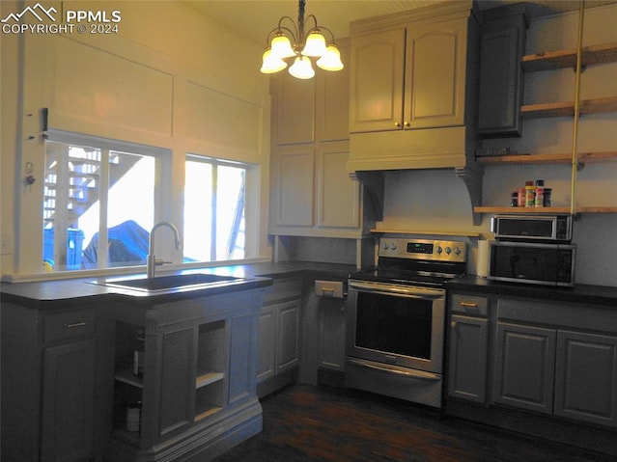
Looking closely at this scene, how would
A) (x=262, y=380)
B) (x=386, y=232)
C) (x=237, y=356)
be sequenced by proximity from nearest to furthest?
(x=237, y=356)
(x=262, y=380)
(x=386, y=232)

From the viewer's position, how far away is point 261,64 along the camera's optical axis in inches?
153

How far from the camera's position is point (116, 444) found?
219 centimetres

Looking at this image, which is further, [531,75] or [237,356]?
[531,75]

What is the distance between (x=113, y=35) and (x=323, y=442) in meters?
2.68

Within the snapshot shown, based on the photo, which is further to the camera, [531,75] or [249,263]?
[249,263]

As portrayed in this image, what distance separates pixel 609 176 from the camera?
294 centimetres

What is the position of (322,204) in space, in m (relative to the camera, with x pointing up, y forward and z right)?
(0.21, 3.72, 0.11)

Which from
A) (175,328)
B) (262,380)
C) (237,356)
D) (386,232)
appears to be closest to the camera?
(175,328)

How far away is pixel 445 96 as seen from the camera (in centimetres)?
301

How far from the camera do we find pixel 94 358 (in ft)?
6.98

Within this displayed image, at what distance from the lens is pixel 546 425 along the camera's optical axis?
2659 mm

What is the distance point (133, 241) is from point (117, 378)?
1079 millimetres

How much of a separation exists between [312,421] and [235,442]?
1.74 feet

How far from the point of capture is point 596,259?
297 centimetres

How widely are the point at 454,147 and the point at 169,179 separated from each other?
6.35 ft

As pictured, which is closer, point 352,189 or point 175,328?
point 175,328

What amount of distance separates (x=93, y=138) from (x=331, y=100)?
5.97 feet

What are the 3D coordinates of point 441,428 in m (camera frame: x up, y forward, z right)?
(-1.20, 2.76, 0.81)

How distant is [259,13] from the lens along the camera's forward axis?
10.8ft

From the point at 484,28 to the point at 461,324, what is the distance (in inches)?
78.6

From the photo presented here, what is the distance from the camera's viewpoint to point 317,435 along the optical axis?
2.63m

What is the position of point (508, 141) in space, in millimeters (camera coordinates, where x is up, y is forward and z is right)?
(639, 3239, 1422)
